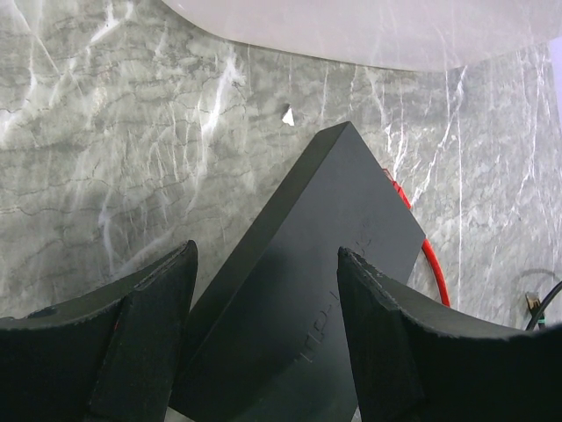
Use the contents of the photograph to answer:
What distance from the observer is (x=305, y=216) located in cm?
16.1

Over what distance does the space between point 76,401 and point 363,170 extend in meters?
0.163

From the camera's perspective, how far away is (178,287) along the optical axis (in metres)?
0.122

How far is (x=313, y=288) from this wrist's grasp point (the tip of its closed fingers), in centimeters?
3.1

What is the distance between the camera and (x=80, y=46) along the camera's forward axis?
5.18 inches

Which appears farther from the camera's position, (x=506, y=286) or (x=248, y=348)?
(x=506, y=286)

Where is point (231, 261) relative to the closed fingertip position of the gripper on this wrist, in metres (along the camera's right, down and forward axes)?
(-0.016, 0.004, 0.009)

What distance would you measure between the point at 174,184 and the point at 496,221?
35.6 cm

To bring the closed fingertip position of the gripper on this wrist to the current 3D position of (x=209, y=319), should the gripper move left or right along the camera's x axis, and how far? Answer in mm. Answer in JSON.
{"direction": "left", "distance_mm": 22}

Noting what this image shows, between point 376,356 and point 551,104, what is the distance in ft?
2.114

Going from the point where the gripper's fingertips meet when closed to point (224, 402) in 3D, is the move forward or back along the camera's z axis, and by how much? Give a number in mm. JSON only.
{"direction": "back", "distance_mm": 18}

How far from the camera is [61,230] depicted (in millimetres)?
124

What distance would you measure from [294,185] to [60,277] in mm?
106

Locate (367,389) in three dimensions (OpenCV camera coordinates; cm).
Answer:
(2.5, 5.1, 9.8)

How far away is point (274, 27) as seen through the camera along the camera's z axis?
0.630ft

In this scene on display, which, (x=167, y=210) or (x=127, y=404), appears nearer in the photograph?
(x=127, y=404)

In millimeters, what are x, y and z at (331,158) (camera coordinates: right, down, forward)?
(26, -28, 175)

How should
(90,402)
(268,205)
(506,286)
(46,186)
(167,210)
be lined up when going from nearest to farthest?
(90,402) → (46,186) → (167,210) → (268,205) → (506,286)

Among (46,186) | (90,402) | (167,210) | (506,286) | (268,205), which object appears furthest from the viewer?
(506,286)

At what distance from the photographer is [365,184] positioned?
0.628 feet

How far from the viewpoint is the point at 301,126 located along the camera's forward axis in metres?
0.201

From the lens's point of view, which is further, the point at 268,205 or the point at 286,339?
the point at 268,205

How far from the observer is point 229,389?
0.132 metres

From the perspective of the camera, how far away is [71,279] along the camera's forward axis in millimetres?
125

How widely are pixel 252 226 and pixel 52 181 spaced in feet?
0.281

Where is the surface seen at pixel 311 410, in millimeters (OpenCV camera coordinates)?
(14, 90, 156)

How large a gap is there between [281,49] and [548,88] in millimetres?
549
